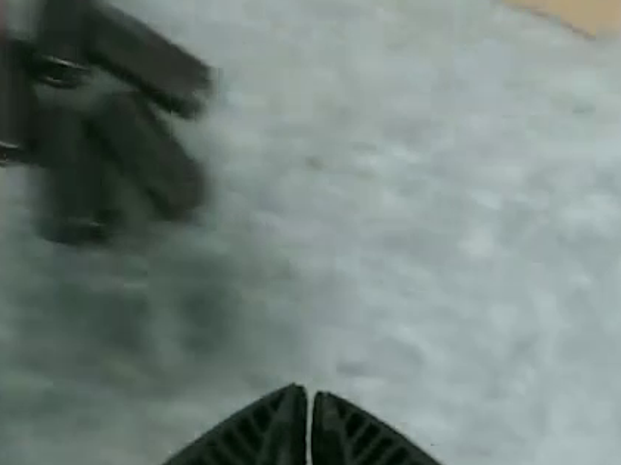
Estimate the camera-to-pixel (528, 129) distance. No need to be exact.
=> Pixel (528, 129) sits about 19cm away.
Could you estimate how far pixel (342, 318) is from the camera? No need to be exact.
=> Around 18cm.
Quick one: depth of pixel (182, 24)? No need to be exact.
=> It's roughly 21cm from the lens.
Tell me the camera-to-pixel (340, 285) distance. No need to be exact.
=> Roughly 18cm from the viewpoint.
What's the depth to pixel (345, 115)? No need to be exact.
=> The camera is 19cm from pixel (345, 115).
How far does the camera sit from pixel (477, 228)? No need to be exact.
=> Around 19cm.
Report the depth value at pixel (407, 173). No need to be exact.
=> It's about 19cm away.
